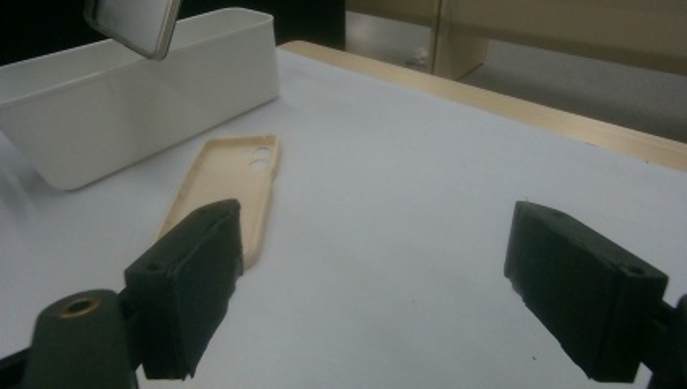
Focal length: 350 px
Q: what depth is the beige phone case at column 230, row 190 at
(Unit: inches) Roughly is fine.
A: I'd estimate 13 inches.
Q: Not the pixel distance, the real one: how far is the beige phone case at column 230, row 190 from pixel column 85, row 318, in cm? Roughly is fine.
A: Roughly 27 centimetres in a straight line.
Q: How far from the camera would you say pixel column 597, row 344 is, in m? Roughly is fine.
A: 0.07 metres from the camera.
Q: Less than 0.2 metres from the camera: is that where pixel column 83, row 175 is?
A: no
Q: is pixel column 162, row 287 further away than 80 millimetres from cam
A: no
